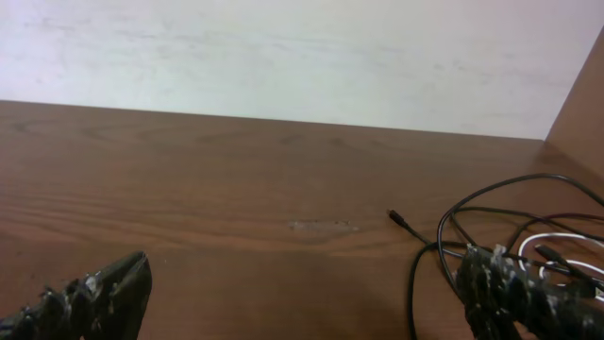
Between the surface at (x=302, y=24) and the surface at (x=25, y=238), which is further from where the shot was taken? Format: JSON
Answer: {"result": "surface at (x=302, y=24)"}
Check whether the distance from the camera to the surface at (x=588, y=138) exceeds 40 centimetres. Format: JSON
Answer: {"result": true}
Judging from the image, how far is the surface at (x=279, y=83) from the surface at (x=588, y=138)? Use cm. Format: JSON
Answer: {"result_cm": 58.7}
Using depth, how far is the surface at (x=161, y=61) from the surface at (x=517, y=70)? Use cm. Format: JSON
Answer: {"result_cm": 67.0}
If I'm looking through this camera, how far away is the surface at (x=517, y=70)? Use cm. Format: JSON
Answer: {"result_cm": 58.5}
What depth does the camera see the surface at (x=55, y=47) at? Use cm. Format: JSON
Answer: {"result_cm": 53.2}
what is distance of the surface at (x=279, y=83) to the camera
Use cm. Format: JSON
Answer: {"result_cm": 57.9}
